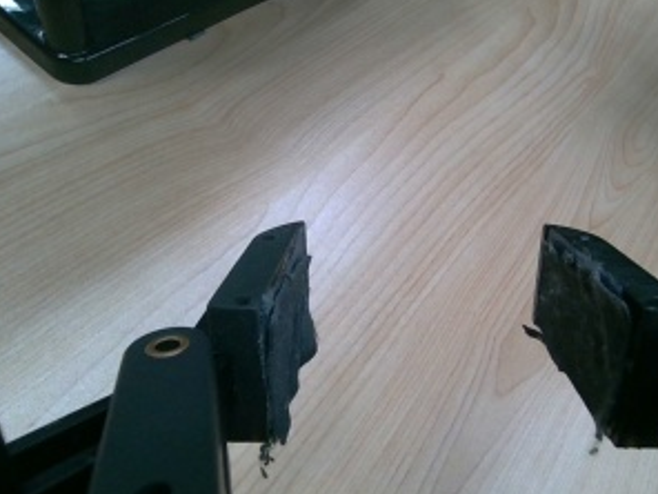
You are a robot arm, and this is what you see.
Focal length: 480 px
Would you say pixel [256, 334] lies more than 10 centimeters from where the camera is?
no
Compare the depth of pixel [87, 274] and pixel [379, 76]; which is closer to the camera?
pixel [87, 274]
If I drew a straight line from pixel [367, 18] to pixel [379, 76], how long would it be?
5.0 centimeters
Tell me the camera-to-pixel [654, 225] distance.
28.6 centimeters
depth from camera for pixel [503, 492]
18.5 centimeters
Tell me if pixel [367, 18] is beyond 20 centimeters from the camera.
yes
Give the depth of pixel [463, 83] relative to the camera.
29.8 centimeters
